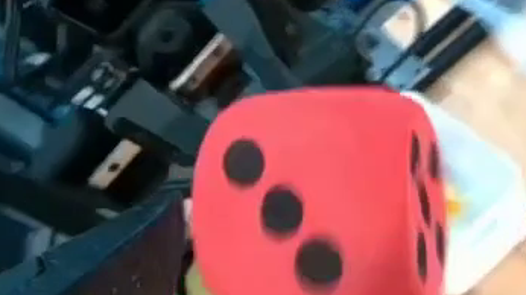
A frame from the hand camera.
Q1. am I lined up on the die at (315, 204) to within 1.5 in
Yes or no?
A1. yes

